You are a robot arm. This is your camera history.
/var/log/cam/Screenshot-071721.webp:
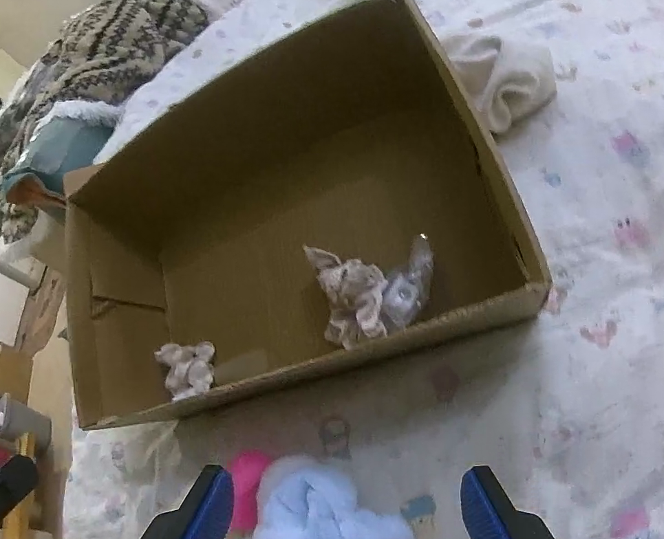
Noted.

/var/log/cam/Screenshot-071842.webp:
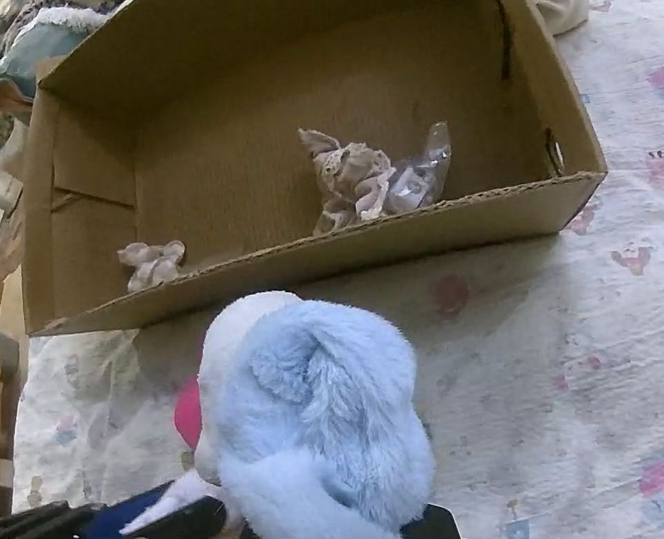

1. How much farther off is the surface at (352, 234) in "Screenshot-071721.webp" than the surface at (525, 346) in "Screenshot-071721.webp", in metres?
0.079 m
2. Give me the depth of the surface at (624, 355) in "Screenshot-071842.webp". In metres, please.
0.135 m
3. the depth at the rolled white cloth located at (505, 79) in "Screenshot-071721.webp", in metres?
0.265 m
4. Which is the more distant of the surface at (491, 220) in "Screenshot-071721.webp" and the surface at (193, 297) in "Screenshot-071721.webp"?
The surface at (193, 297) in "Screenshot-071721.webp"
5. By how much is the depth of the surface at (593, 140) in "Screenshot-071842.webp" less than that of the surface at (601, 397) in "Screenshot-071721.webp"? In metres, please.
0.052 m
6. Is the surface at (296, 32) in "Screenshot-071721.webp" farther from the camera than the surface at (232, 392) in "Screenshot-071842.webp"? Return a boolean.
True
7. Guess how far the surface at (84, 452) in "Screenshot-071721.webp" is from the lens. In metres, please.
0.328 m
